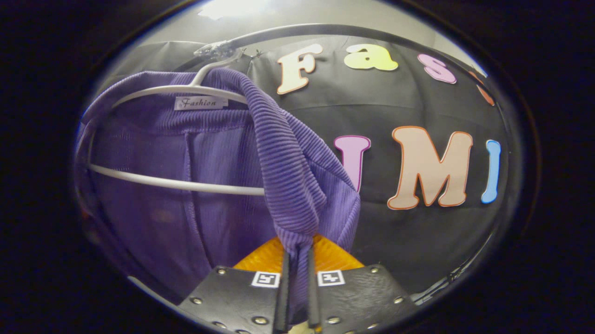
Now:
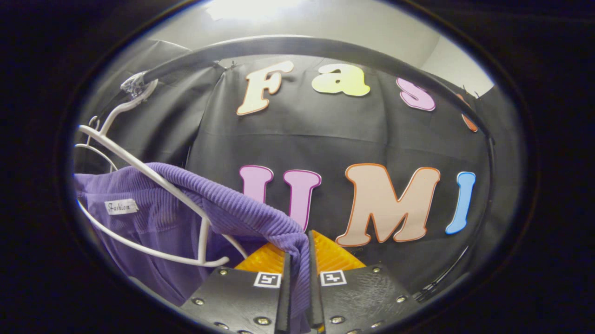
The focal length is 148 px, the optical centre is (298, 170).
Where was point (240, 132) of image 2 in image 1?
[285, 108]
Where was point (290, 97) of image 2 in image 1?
[327, 73]
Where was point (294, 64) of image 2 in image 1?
[322, 46]
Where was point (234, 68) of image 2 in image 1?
[261, 55]
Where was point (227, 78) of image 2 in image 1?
[256, 65]
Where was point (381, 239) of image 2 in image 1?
[428, 202]
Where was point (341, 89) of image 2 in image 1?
[372, 65]
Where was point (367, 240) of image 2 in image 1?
[416, 203]
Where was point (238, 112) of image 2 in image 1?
[278, 91]
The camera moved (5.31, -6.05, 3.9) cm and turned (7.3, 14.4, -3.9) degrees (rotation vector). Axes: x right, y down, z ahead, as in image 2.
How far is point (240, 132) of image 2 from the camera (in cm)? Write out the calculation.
Match in image 1: (285, 108)
Lens distortion: too large to triangulate
Estimated depth ≈ 56.8 cm
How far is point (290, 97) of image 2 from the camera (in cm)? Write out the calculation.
Match in image 1: (327, 73)
Lens distortion: too large to triangulate
Estimated depth ≈ 53.8 cm
